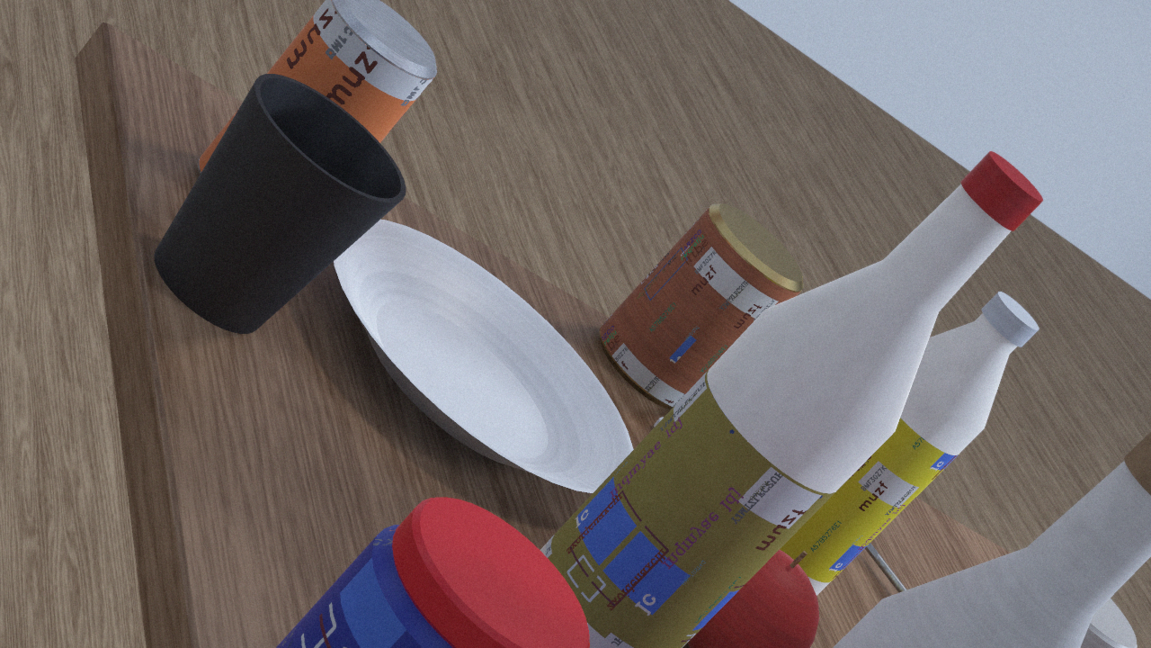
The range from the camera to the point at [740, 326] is 1.37 m.
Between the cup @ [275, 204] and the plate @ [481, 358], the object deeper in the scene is the plate.
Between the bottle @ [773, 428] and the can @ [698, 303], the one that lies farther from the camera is the can.
